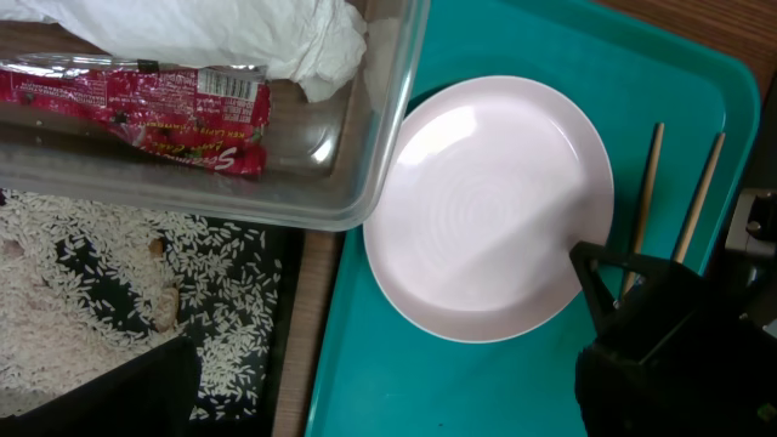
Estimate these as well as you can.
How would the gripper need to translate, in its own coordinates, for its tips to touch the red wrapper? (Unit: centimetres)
For the tool tip to get to the red wrapper, move it 11.6 centimetres left, 2.8 centimetres up and 15.9 centimetres forward.
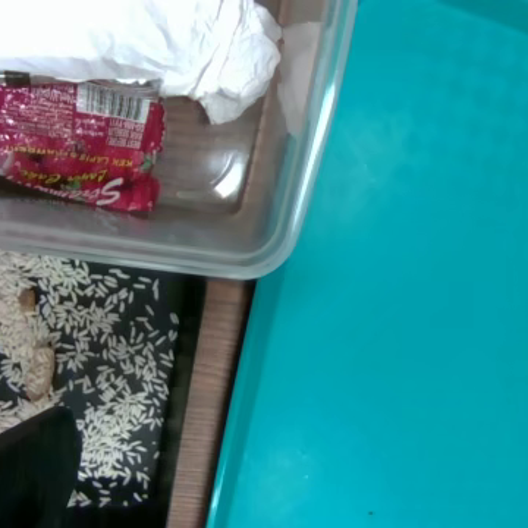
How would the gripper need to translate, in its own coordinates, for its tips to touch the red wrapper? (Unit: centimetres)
For the tool tip to get to the red wrapper, move it 11.6 centimetres left, 2.8 centimetres up and 15.9 centimetres forward.
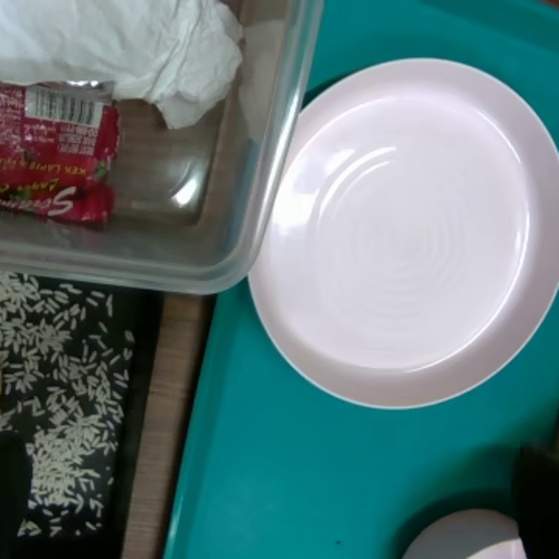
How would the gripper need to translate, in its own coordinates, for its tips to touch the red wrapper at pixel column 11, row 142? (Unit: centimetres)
For the tool tip to get to the red wrapper, move it 11.7 centimetres left, 3.0 centimetres up and 15.8 centimetres forward.
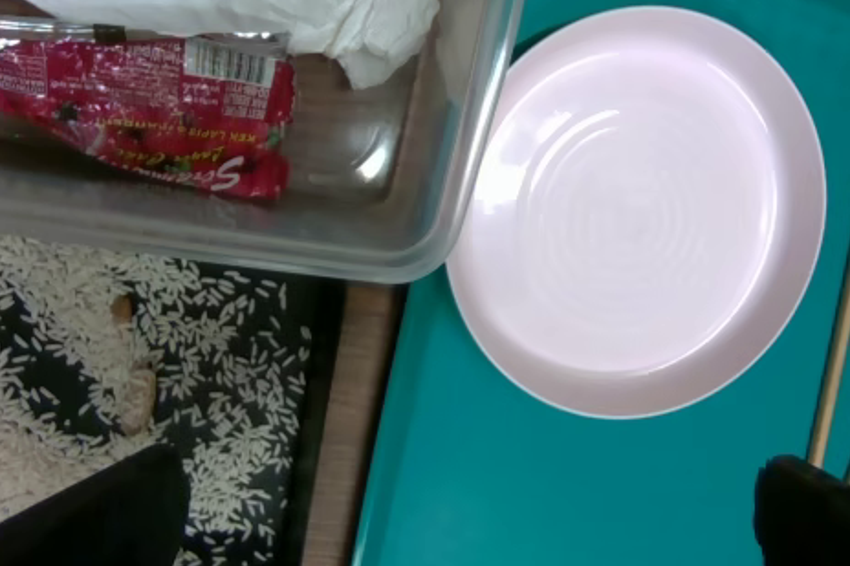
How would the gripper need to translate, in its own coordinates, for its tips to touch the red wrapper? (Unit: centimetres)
For the tool tip to get to the red wrapper, move it 11.5 centimetres left, 2.8 centimetres up and 15.9 centimetres forward.
